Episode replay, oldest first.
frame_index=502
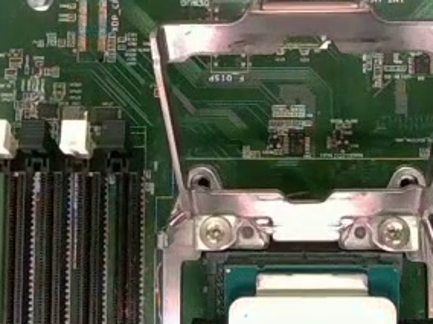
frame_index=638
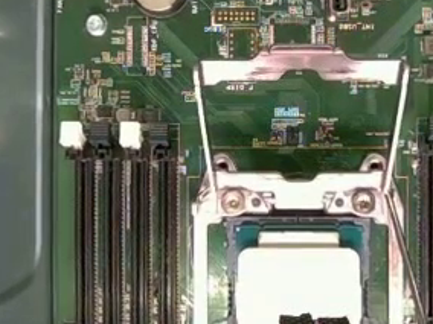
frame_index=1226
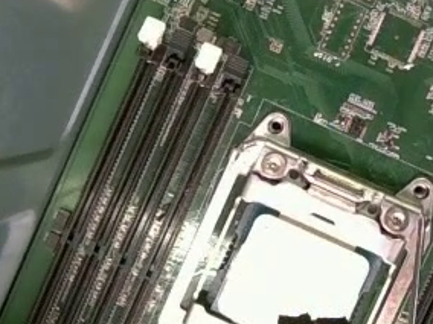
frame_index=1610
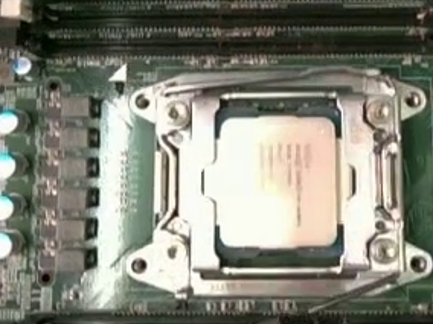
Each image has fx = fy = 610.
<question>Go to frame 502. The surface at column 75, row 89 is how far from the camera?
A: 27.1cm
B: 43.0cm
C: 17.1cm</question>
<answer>C</answer>
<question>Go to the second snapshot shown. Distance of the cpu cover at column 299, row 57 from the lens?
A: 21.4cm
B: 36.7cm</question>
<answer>A</answer>
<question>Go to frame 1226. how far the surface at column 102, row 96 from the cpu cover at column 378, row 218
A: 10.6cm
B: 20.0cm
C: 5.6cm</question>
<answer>A</answer>
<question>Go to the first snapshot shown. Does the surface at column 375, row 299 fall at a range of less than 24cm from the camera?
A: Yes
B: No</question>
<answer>A</answer>
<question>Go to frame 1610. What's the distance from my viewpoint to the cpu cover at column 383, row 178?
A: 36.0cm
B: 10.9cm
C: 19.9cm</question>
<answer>C</answer>
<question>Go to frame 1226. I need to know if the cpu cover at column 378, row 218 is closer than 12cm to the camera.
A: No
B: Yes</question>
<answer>A</answer>
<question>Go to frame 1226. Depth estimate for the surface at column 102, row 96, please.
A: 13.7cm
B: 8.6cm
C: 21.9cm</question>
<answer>C</answer>
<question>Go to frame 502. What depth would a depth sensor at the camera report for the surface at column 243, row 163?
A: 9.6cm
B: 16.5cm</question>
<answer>B</answer>
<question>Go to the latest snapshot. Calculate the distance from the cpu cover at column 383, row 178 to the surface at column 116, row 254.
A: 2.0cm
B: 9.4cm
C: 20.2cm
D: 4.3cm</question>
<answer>B</answer>
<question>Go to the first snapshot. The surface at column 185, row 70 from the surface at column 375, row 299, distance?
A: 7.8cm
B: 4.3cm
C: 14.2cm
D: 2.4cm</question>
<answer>A</answer>
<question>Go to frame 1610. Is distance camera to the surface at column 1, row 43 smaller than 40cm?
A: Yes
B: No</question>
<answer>A</answer>
